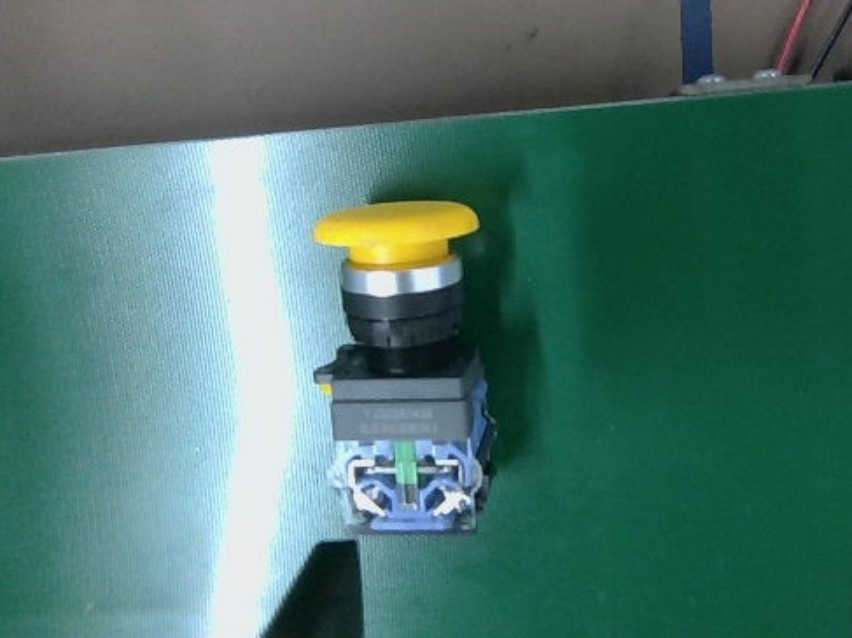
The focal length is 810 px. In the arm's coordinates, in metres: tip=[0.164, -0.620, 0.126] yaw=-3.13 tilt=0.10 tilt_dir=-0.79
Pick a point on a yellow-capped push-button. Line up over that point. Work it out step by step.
Yellow-capped push-button: pixel (401, 235)
Spot straight below the gripper: (603, 470)
Error right in the picture ≈ -0.044 m
Error up in the picture ≈ 0.065 m
Picture right, in the arm's axes = (cos(yaw), sin(yaw)) = (cos(-3.13), sin(-3.13)) = (-1.000, -0.012)
Picture up, in the arm's axes = (-sin(yaw), cos(yaw)) = (0.012, -1.000)
Move = error right × picture right + error up × picture up = -0.044 × (-1.000, -0.012) + 0.065 × (0.012, -1.000) = (0.045, -0.064) m
New position = tip + move = (0.164, -0.620) + (0.045, -0.064) = (0.209, -0.684) m
Length of the move = √(0.045² + (-0.064)²) = 0.078 m
Lined up already (within 0.02 m)? 0.078 ≥ 0.02, so no
